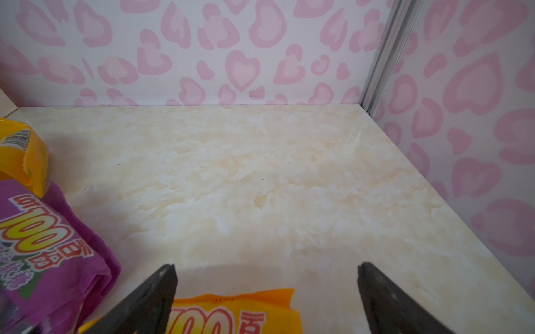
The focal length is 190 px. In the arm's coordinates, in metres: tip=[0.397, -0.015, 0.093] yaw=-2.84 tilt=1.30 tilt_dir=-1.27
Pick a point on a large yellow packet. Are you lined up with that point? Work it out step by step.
Large yellow packet: at (259, 312)
Going straight down, the gripper lands at: (263, 303)
Error right in the image ≈ -0.002 m
Error up in the image ≈ -0.004 m
Image right, in the arm's axes = (cos(yaw), sin(yaw)) = (cos(-2.84), sin(-2.84)) = (-0.955, -0.297)
Image up, in the arm's axes = (-sin(yaw), cos(yaw)) = (0.297, -0.955)
Move = error right × image right + error up × image up = -0.002 × (-0.955, -0.297) + (-0.004) × (0.297, -0.955) = (0.001, 0.004) m
New position = tip + move = (0.397, -0.015) + (0.001, 0.004) = (0.398, -0.011) m
Distance to move = √(0.001² + 0.004²) = 0.004 m
Lined up (within 0.02 m)? 0.004 < 0.02, so yes
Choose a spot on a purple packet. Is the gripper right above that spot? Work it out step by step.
Purple packet: at (60, 269)
Going straight down, the gripper lands at: (263, 303)
Error right in the image ≈ -0.132 m
Error up in the image ≈ 0.014 m
Image right, in the arm's axes = (cos(yaw), sin(yaw)) = (cos(-2.84), sin(-2.84)) = (-0.955, -0.297)
Image up, in the arm's axes = (-sin(yaw), cos(yaw)) = (0.297, -0.955)
Move = error right × image right + error up × image up = -0.132 × (-0.955, -0.297) + 0.014 × (0.297, -0.955) = (0.130, 0.026) m
New position = tip + move = (0.397, -0.015) + (0.130, 0.026) = (0.527, 0.011) m
Distance to move = √(0.130² + 0.026²) = 0.133 m
Lined up (within 0.02 m)? 0.133 ≥ 0.02, so no
